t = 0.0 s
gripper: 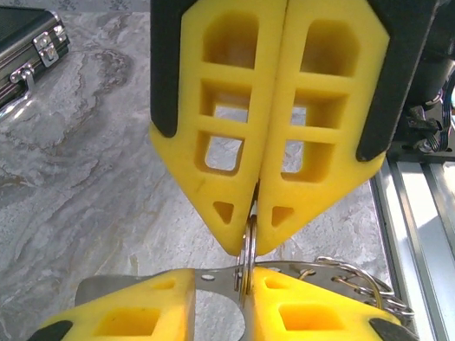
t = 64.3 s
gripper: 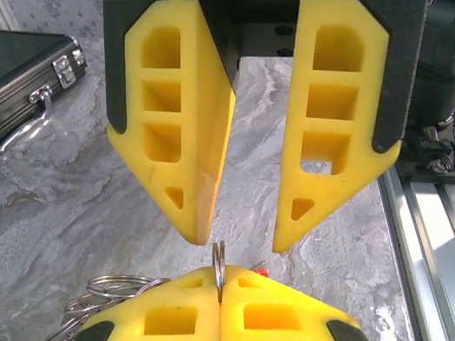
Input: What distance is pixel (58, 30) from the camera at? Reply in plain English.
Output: Pixel (58, 30) has a depth from the camera of 730 mm.
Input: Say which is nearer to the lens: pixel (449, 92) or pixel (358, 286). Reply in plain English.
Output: Between pixel (449, 92) and pixel (358, 286), the one more in the foreground is pixel (358, 286).
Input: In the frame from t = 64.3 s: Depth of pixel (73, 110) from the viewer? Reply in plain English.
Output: Pixel (73, 110) sits 453 mm from the camera.
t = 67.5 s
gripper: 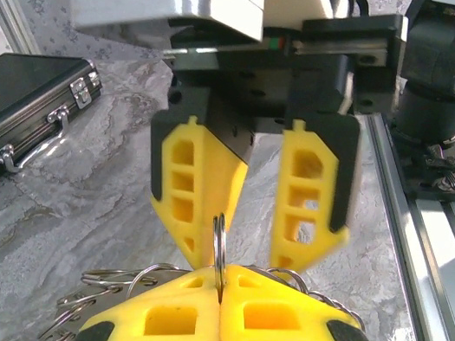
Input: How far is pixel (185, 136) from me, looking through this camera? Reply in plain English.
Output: From where the picture was taken, pixel (185, 136) is about 136 mm away.
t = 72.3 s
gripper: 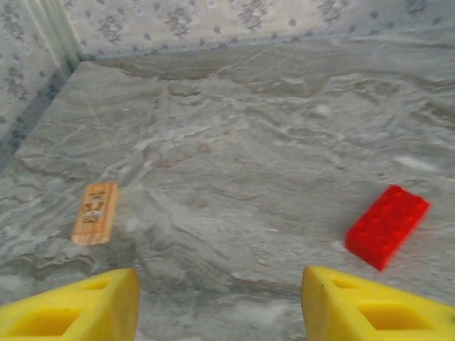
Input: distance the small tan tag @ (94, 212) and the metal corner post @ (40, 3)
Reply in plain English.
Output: Straight-line distance, the small tan tag @ (94, 212) to the metal corner post @ (40, 3): 387 mm.
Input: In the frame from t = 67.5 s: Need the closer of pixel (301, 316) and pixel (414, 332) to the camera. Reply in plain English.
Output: Of pixel (414, 332) and pixel (301, 316), the one nearer the lens is pixel (301, 316).
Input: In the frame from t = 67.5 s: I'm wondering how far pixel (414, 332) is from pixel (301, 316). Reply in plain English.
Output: The vector from pixel (301, 316) to pixel (414, 332) has a length of 230 mm.
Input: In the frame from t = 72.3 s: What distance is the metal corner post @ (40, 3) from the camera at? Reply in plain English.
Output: Looking through the camera, the metal corner post @ (40, 3) is about 492 mm away.
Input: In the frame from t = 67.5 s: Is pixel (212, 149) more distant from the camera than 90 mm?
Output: Yes
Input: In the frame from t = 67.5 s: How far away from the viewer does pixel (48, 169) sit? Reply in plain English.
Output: The distance from the camera to pixel (48, 169) comes out to 413 mm.
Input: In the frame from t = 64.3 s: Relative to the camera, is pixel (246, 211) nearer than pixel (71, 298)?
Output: No
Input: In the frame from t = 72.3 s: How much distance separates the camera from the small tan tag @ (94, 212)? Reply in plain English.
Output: The small tan tag @ (94, 212) is at a depth of 301 mm.
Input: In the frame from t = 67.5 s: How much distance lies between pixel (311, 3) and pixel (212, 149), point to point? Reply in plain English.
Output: In the real scene, pixel (311, 3) and pixel (212, 149) are separated by 65 mm, point to point.
